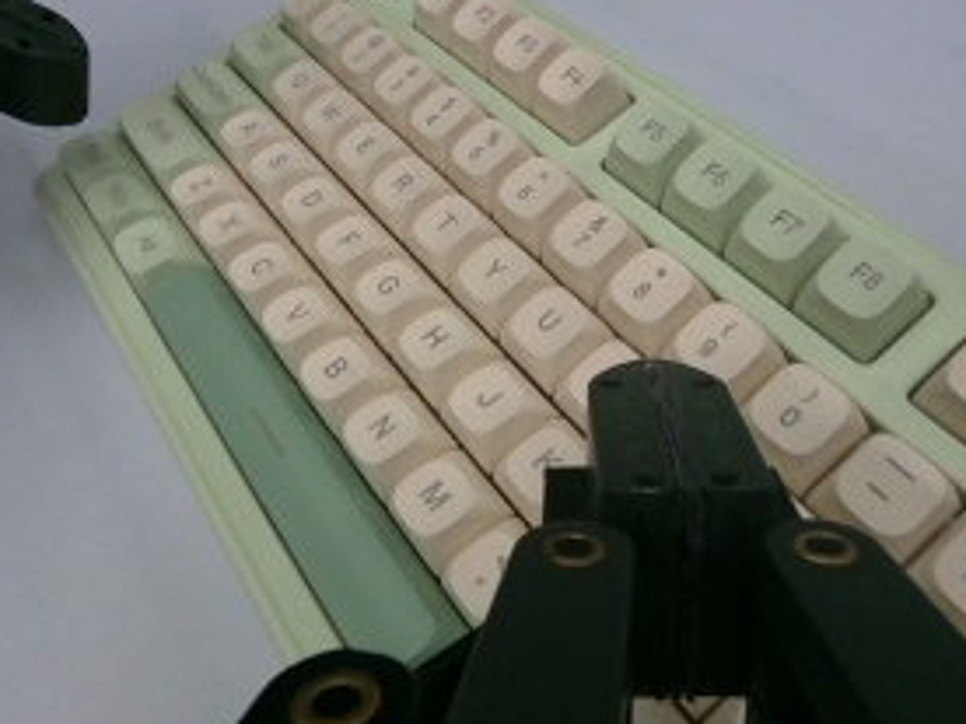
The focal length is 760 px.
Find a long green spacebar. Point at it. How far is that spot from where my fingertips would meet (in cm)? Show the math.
Where the fingertips would meet: pixel (643, 418), depth ≈ 11.2 cm
Long green spacebar: pixel (379, 596), depth ≈ 13.0 cm
Forward = object depth − fingertip depth = 13.0 − 11.2 = 1.8 cm
Right of the fingertips ≈ -4.4 cm
Down from the fingertips ≈ 3.2 cm
Straight-line distance = √(forward² + right² + down²) = √(1.8² + (-4.4)² + 3.2²) = 5.7 cm
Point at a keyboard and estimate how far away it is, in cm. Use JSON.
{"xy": [411, 218], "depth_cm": 17.5}
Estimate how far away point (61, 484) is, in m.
0.187
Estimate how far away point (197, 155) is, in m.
0.201
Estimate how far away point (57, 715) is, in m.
0.157
